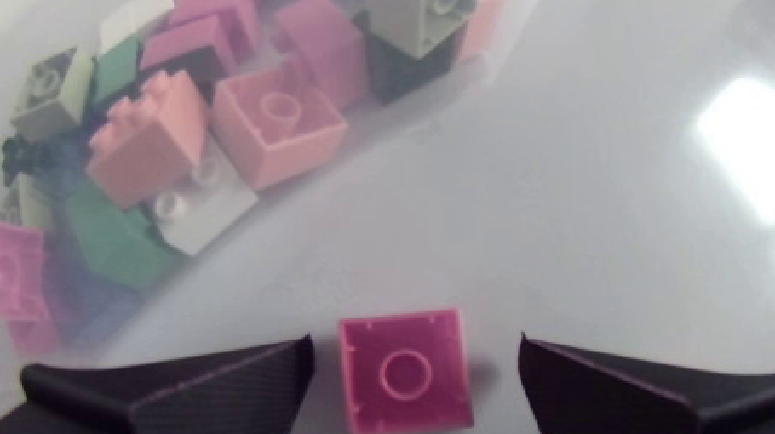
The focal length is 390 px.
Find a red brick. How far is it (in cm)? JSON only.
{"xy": [406, 370], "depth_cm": 9.6}
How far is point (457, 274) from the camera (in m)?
0.123
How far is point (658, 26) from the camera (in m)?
0.167
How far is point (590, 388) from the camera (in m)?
0.069
